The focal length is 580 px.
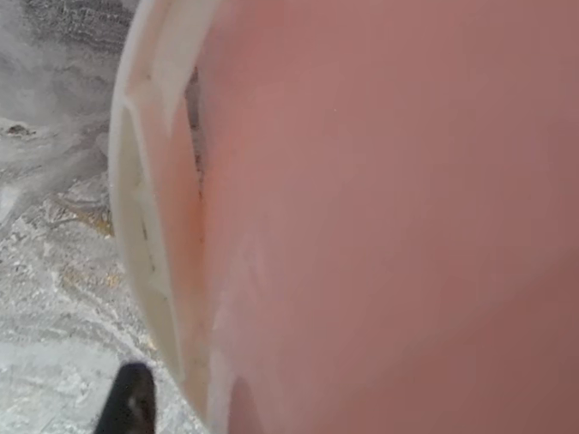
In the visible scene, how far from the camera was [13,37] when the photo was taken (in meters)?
0.18

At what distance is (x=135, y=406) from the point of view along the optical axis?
0.292 feet

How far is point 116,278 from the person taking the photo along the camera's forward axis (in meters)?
0.20

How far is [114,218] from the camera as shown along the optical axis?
201 millimetres

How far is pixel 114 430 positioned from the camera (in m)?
0.09

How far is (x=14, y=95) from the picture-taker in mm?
182

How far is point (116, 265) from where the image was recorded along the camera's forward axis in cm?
20.2

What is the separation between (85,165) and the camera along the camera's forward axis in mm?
194

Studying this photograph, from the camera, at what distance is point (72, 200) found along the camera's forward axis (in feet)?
0.64
